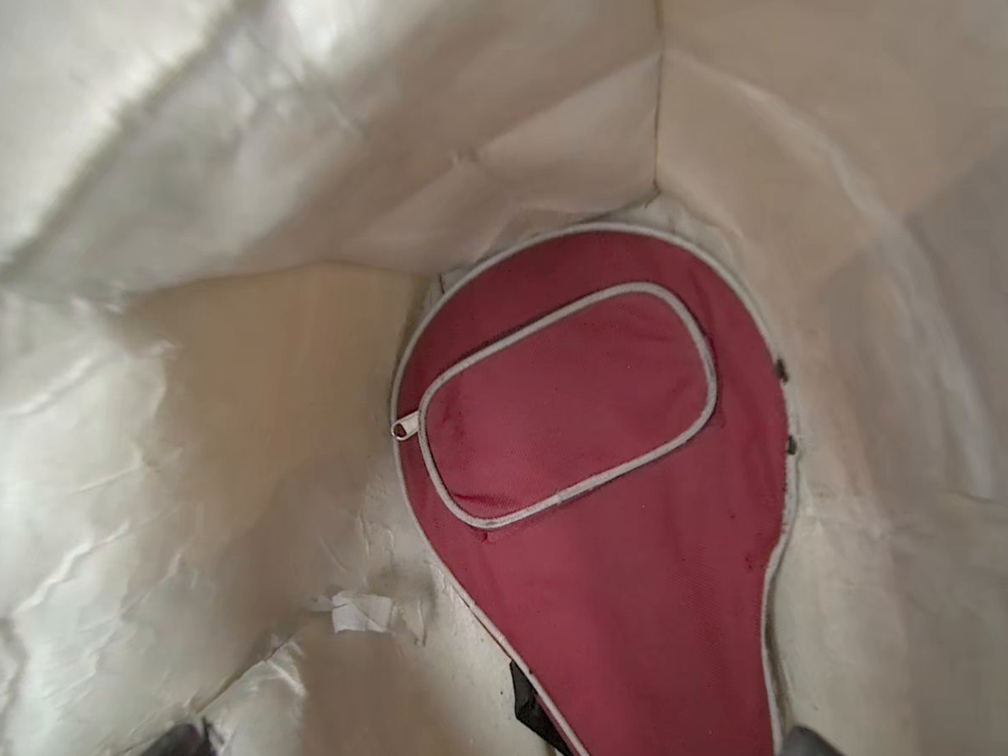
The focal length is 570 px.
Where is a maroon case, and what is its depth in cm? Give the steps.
Location: (598, 528)
Edge pixels: (477, 614), (795, 450)
Apparent size = sqrt((795 - 477)^2 + (614 - 450)^2) = 358 px
True size: about 17.5 cm
Distance from the camera = focal length * true size / apparent size = 570 * 17.5 / 358 = 27.9 cm
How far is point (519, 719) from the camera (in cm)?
29.0
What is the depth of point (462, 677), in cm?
29.8
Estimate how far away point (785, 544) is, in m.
0.275
